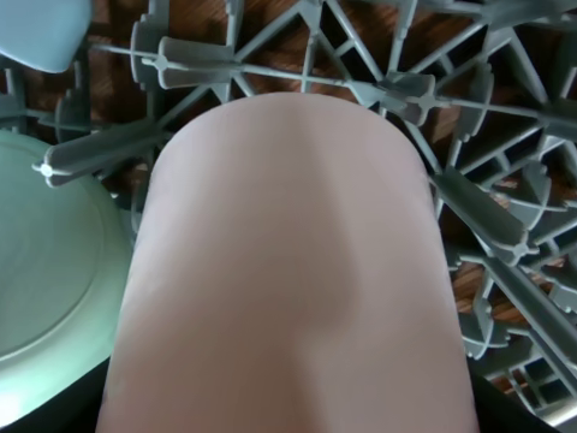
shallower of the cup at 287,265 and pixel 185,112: the cup at 287,265
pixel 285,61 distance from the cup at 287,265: 14.5 cm
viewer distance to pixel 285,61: 18.5 cm
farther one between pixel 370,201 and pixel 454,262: pixel 454,262
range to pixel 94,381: 6.8 cm
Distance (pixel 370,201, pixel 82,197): 12.1 cm
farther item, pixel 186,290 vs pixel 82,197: pixel 82,197
